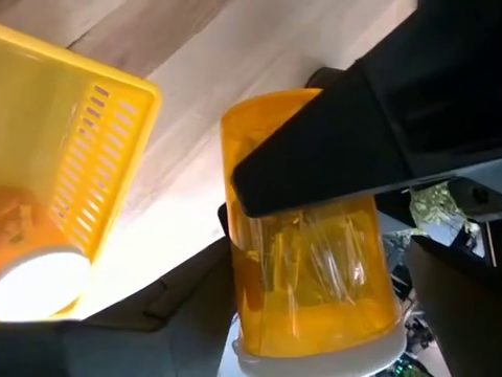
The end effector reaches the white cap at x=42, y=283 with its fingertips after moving 141 mm left, 49 mm down and 47 mm forward.
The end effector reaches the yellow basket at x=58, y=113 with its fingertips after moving 153 mm left, 27 mm up and 106 mm forward.
